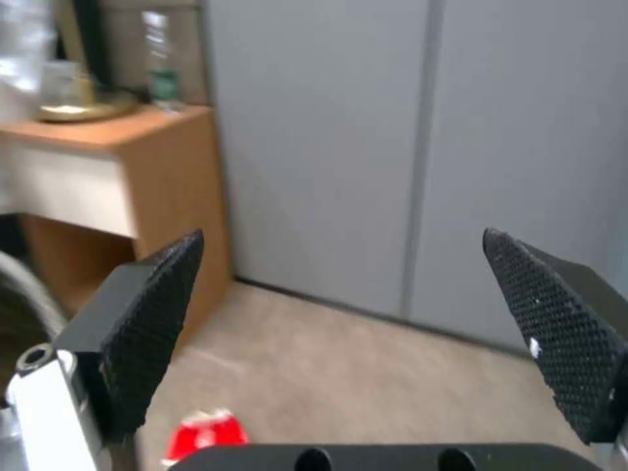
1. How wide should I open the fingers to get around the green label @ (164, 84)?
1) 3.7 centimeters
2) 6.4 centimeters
2
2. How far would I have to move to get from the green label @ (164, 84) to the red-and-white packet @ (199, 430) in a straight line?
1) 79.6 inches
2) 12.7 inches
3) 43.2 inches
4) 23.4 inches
4
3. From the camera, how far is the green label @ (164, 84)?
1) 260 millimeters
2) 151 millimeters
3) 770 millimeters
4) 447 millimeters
3
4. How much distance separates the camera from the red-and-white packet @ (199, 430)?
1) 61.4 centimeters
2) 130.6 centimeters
1
